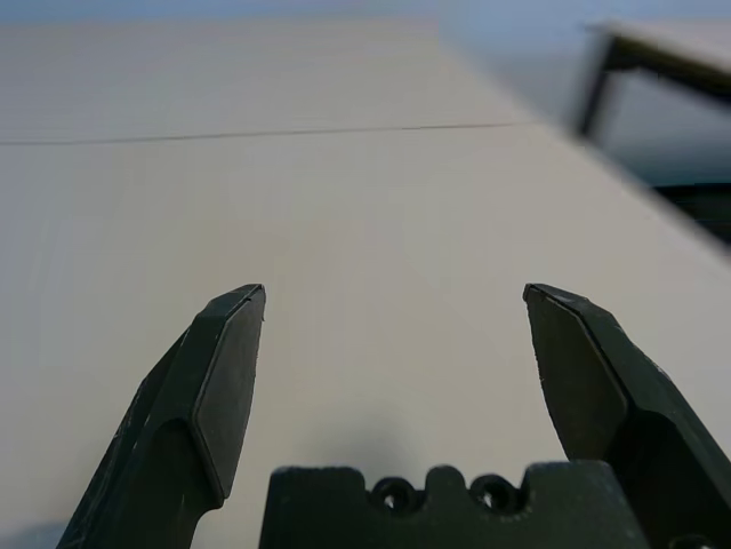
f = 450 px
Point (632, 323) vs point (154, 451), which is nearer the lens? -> point (154, 451)
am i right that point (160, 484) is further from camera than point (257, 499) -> No
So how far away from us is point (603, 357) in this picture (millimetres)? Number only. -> 86
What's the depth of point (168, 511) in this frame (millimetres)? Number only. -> 73
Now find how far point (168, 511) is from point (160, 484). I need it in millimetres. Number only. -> 6
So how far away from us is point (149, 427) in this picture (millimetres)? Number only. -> 72
